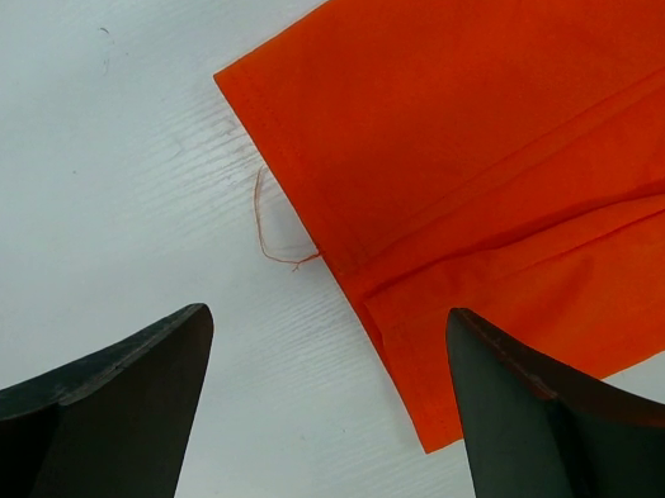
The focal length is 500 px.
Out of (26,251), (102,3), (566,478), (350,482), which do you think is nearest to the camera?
(566,478)

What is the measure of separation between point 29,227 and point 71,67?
8.9 centimetres

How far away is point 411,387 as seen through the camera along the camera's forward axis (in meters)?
0.28

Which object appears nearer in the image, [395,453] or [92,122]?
[92,122]

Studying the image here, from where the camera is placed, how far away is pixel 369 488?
11.78 inches

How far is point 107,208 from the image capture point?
27.1 centimetres

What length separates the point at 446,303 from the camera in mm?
261

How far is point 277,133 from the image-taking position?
25.6cm

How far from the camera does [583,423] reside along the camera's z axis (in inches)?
2.51

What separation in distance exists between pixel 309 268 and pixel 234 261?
0.04 m

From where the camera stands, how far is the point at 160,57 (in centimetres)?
25.4

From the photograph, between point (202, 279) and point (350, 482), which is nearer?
point (202, 279)

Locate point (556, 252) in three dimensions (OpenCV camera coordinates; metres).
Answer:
(0.115, 0.002, 0.250)

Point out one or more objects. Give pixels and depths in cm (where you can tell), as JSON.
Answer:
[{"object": "loose orange thread", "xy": [259, 229]}, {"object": "orange t-shirt", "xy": [517, 138], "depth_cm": 25.0}]

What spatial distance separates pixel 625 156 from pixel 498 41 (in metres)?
0.09

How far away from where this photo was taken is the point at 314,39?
0.25 metres

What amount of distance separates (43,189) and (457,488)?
29.5 cm

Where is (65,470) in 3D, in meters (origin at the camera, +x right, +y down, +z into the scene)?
(-0.041, 0.034, 0.075)
